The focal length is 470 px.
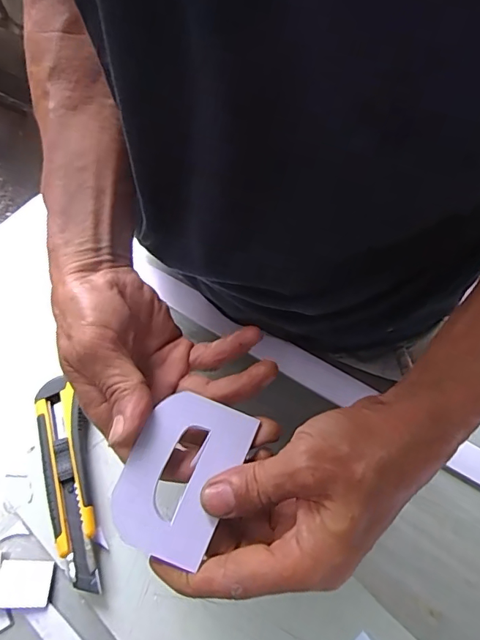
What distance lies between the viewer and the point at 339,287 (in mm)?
285

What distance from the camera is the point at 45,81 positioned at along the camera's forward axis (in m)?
0.312

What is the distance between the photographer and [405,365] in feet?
1.295

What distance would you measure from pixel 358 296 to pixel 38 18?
28.1 centimetres

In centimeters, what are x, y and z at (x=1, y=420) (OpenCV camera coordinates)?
(-20.3, 8.5, 39.6)

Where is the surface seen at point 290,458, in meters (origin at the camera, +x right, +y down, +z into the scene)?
(0.024, 0.065, 0.218)

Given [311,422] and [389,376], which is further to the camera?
[389,376]

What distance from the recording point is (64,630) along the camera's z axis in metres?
0.320

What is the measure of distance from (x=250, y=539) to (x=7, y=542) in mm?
208

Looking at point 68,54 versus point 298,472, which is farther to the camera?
point 68,54

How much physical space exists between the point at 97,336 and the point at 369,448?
0.502ft

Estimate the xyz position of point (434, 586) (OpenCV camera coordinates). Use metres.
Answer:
(0.139, 0.190, 0.334)

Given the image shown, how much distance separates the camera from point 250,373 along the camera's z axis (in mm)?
268

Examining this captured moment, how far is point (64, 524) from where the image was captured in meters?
0.335

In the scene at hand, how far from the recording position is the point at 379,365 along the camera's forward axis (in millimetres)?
396

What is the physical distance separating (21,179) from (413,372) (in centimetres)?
165.8

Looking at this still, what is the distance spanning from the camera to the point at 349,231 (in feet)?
0.858

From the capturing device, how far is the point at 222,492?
0.776ft

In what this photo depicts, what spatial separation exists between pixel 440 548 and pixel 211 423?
21.6 centimetres

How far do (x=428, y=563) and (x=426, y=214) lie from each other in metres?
0.255

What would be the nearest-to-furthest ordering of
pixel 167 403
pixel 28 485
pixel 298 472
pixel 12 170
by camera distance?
pixel 298 472
pixel 167 403
pixel 28 485
pixel 12 170

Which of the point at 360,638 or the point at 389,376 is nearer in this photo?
the point at 360,638

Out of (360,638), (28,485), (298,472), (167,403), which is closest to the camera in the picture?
(298,472)
